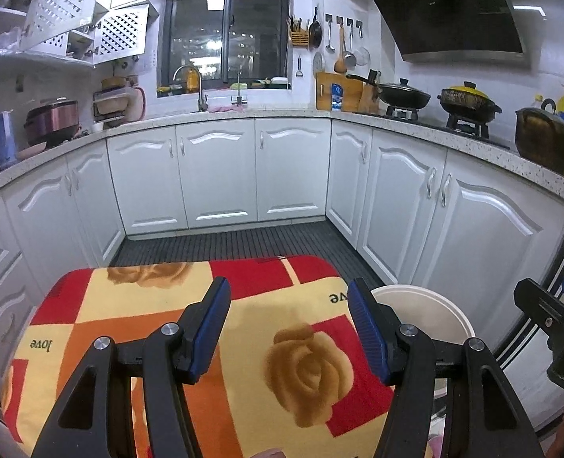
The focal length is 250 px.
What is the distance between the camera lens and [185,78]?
1.533m

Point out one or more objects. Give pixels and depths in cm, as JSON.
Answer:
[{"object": "rose-print cloth", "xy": [308, 366], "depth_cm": 26.0}, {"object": "cloth-covered table", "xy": [141, 322], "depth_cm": 30.3}, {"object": "bin", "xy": [430, 302], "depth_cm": 44.4}]

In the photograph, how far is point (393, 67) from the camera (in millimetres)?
1392

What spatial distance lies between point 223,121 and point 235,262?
1.077 m

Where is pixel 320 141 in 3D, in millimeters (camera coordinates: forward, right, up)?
(1442, 239, 542)

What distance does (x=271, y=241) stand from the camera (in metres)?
1.485

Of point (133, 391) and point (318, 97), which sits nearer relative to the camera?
point (133, 391)

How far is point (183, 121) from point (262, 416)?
1.378 m

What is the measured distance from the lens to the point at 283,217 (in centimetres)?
162.9

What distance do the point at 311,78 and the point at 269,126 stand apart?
0.794 meters

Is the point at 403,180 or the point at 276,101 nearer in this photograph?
the point at 403,180

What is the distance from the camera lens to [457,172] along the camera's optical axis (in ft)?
1.903

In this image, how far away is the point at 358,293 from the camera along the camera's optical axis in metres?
0.104

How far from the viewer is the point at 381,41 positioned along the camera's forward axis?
1.279 metres

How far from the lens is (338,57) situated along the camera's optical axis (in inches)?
56.50

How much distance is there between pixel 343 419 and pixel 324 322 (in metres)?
0.146

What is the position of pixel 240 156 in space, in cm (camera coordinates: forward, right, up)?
(137.5, -24.7, 42.5)

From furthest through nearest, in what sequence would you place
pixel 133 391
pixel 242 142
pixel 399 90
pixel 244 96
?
pixel 244 96, pixel 242 142, pixel 399 90, pixel 133 391
